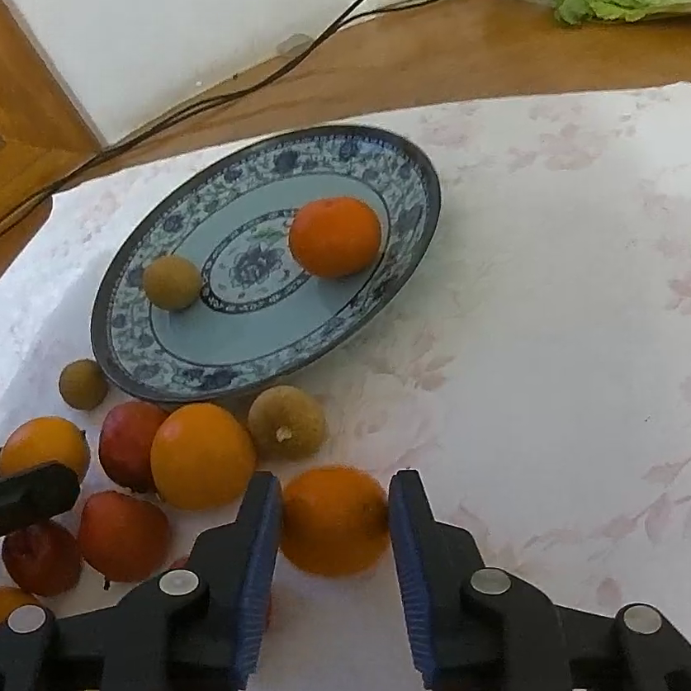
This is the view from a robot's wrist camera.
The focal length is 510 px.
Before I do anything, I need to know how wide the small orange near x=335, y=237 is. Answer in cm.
3.7 centimeters.
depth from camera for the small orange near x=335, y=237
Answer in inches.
7.3 inches.
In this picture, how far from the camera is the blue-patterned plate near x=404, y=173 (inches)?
8.8 inches.
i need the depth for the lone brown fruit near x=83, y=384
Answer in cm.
21.1 centimeters.
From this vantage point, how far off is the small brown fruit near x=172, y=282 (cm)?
21.9 centimeters.
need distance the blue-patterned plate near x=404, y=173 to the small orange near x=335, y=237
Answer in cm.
6.2 centimeters.
